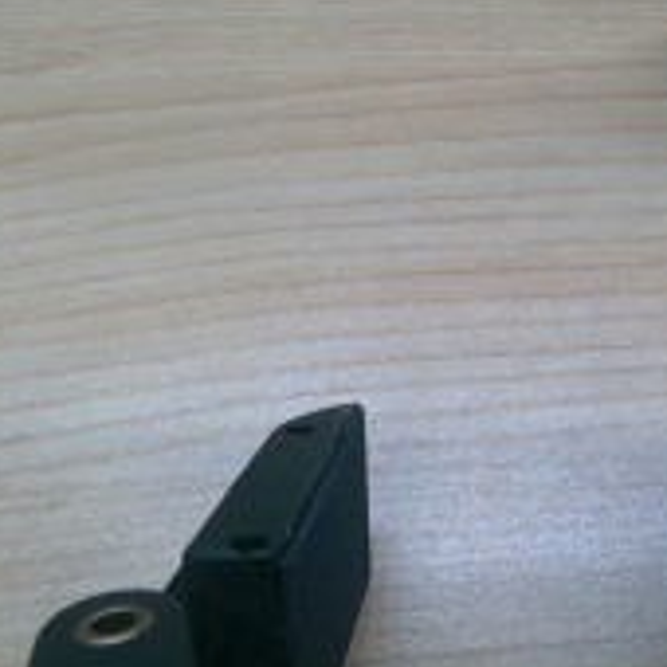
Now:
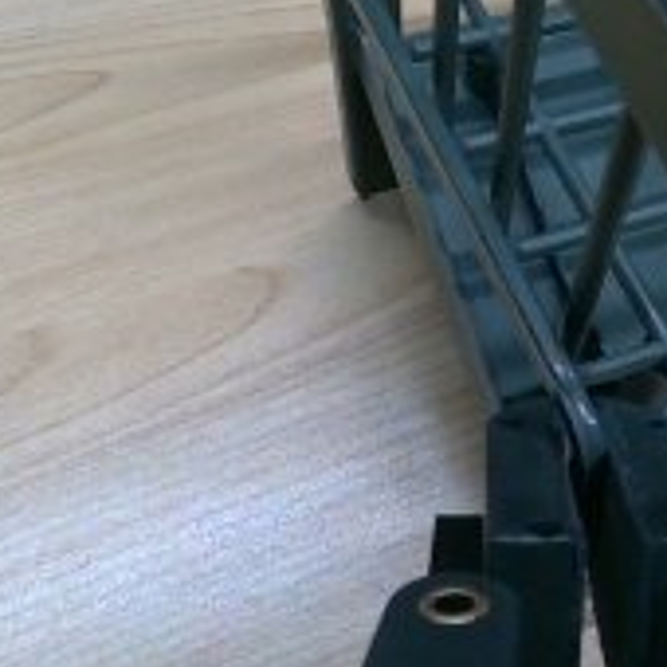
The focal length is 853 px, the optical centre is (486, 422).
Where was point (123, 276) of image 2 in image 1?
out of view
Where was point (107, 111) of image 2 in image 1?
out of view
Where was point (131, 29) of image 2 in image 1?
out of view
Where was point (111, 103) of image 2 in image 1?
out of view
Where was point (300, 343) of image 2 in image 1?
out of view
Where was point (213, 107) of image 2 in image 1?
out of view
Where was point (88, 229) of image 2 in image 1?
out of view
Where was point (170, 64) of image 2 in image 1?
out of view
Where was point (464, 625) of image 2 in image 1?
on the gripper
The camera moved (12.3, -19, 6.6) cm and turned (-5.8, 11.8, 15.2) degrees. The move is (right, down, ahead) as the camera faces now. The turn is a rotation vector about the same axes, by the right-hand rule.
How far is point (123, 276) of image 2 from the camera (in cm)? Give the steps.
Same point in image 1: out of view, so can't triangulate
Estimated depth ≈ 16.3 cm
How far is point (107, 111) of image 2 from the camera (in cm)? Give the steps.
Same point in image 1: out of view, so can't triangulate
Estimated depth ≈ 18.1 cm
